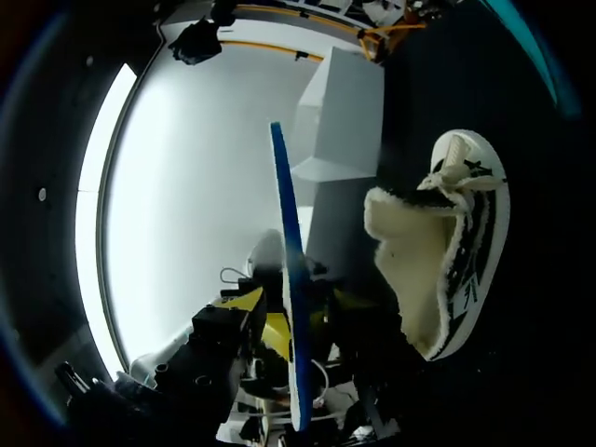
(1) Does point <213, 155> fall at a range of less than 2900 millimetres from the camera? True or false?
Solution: True
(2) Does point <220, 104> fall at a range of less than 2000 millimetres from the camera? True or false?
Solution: True
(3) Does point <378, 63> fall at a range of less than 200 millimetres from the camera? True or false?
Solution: False
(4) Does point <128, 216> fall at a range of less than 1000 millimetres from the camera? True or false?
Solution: False
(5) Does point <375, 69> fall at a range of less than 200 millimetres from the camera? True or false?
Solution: False
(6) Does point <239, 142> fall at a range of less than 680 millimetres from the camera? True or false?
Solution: False
